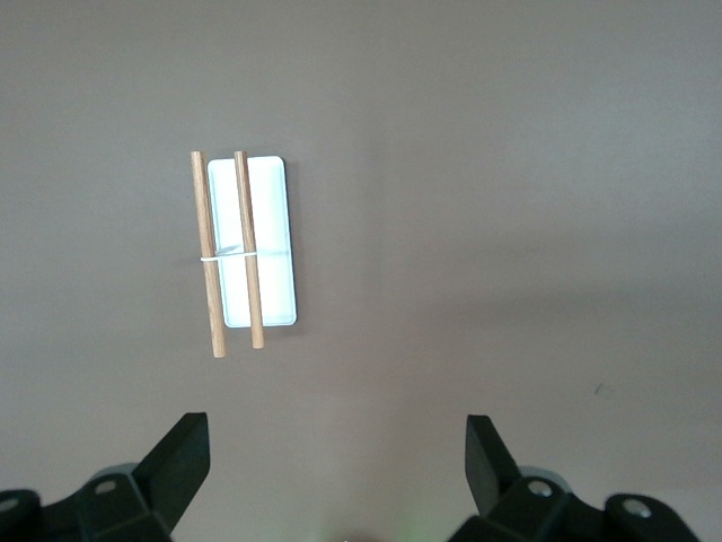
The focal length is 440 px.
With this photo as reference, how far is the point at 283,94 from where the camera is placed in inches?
23.59

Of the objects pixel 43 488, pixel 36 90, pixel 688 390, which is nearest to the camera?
pixel 36 90

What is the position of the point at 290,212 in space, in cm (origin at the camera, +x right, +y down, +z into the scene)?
(-10.5, -9.0, 62.3)

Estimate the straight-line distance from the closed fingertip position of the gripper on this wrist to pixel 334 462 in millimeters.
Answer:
566

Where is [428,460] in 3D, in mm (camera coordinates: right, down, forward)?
(99, 286, 676)

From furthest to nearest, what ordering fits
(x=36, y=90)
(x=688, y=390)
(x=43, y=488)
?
(x=43, y=488) → (x=688, y=390) → (x=36, y=90)

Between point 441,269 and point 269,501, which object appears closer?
point 441,269

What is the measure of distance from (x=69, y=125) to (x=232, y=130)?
0.234 meters

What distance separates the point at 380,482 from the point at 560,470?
0.279 meters

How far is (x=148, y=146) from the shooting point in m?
0.614

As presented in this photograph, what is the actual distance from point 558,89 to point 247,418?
2.147 feet

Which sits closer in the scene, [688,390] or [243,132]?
[243,132]

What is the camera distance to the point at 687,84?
0.585 meters

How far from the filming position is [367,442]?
0.674 metres

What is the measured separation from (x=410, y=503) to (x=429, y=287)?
34.7 centimetres

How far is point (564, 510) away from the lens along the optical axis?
0.322 ft

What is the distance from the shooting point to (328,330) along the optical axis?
648 millimetres

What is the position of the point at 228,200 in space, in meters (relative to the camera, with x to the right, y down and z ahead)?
(-0.193, -0.107, 0.619)

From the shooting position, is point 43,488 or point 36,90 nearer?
point 36,90

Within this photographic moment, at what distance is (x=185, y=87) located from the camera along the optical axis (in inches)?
23.65

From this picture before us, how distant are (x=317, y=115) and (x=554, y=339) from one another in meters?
0.468

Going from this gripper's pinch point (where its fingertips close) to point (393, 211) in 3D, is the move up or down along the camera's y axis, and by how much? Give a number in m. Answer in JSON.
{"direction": "up", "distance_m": 0.153}

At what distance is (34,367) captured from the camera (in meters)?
0.668

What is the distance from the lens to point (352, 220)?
2.045ft

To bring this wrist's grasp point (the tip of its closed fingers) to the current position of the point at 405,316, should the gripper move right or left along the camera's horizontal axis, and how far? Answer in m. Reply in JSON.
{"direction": "right", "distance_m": 0.070}

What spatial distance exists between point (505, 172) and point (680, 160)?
242 mm

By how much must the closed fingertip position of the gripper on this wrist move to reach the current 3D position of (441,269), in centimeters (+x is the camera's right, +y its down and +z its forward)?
(12.1, -7.2, 46.7)
